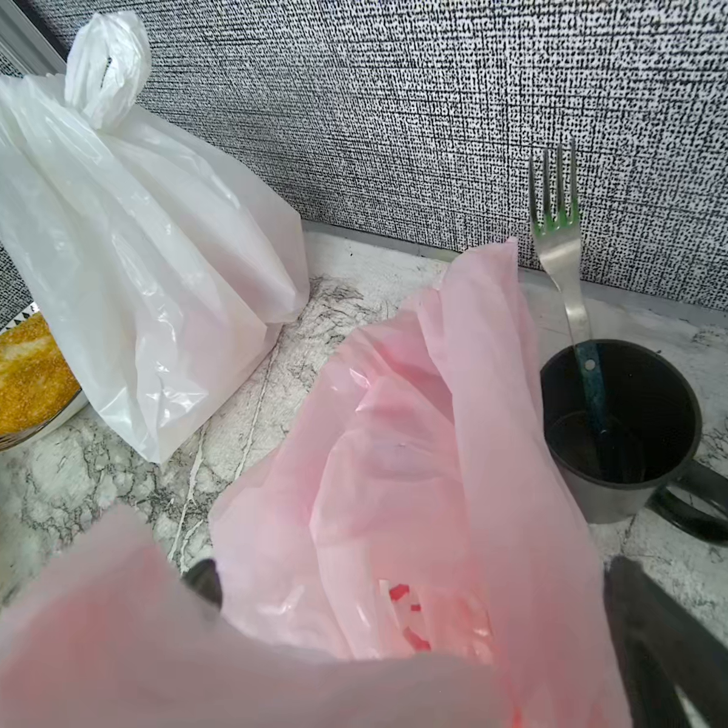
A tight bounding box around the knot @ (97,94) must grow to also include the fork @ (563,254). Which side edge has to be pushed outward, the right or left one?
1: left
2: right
2
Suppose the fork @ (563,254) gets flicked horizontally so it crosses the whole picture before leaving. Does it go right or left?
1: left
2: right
1
